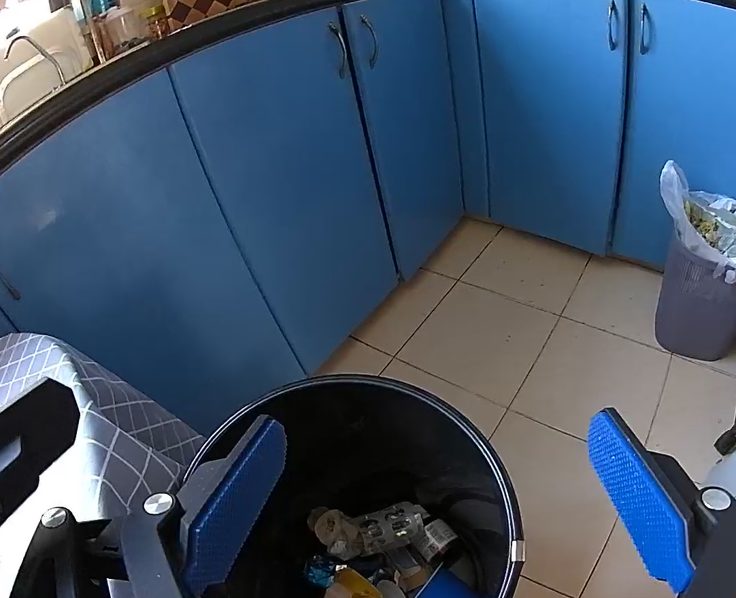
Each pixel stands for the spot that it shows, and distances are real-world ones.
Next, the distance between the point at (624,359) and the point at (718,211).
40 cm.
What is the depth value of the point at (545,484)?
67 cm.
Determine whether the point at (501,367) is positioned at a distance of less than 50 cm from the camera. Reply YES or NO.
NO.
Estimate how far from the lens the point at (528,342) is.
92 cm.
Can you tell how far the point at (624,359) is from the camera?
81 cm.
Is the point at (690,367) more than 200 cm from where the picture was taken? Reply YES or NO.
NO.
